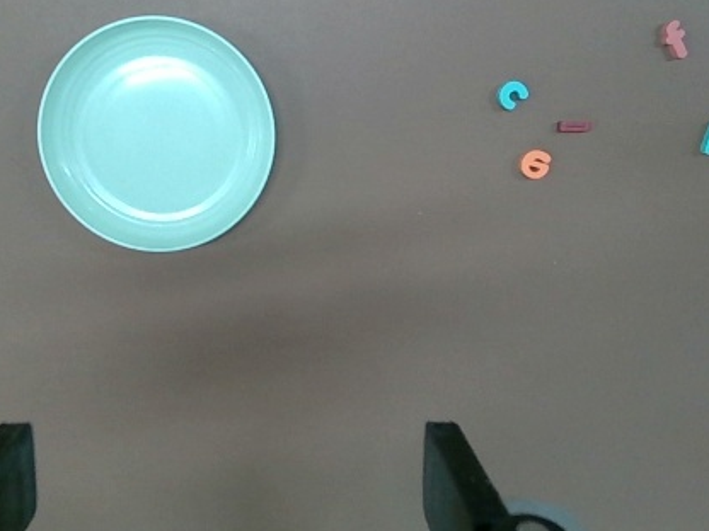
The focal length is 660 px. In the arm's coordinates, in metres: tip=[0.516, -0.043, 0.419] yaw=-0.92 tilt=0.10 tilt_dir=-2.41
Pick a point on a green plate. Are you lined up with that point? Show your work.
Green plate: pixel (155, 125)
Where the gripper would land: (256, 173)
Offset right in the picture ≈ -0.084 m
Offset up in the picture ≈ 0.043 m
Picture right, in the arm's axes = (cos(yaw), sin(yaw)) = (cos(-0.92), sin(-0.92)) = (0.606, -0.796)
Picture up, in the arm's axes = (-sin(yaw), cos(yaw)) = (0.796, 0.606)
Move = offset right × picture right + offset up × picture up = -0.084 × (0.606, -0.796) + 0.043 × (0.796, 0.606) = (-0.017, 0.093) m
Goal = tip + move = (0.516, -0.043) + (-0.017, 0.093) = (0.499, 0.050) m
Distance to move = √((-0.017)² + 0.093²) = 0.095 m
Lined up (within 0.02 m)? 0.095 ≥ 0.02, so no
